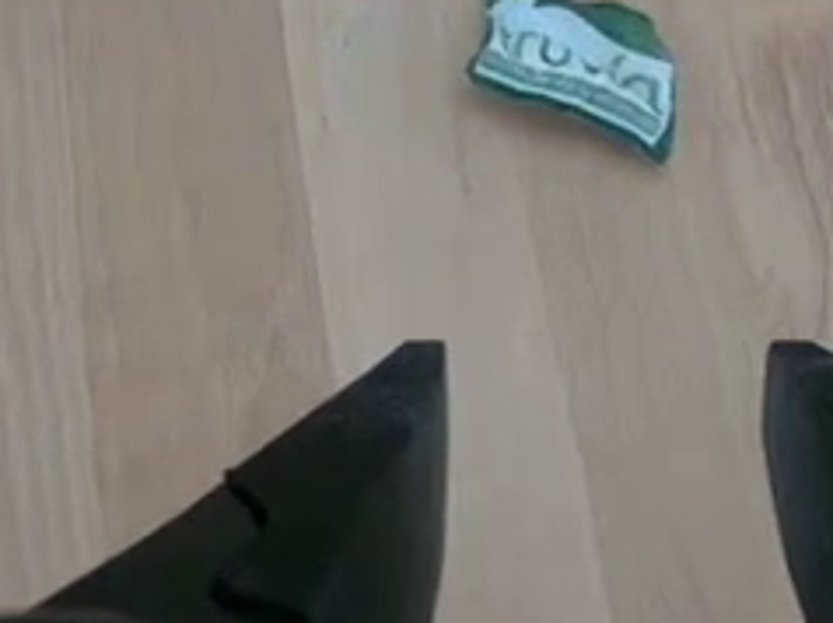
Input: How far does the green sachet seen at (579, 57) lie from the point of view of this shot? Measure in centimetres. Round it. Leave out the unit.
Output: 25
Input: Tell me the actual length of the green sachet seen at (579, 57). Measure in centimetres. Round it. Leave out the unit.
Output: 5
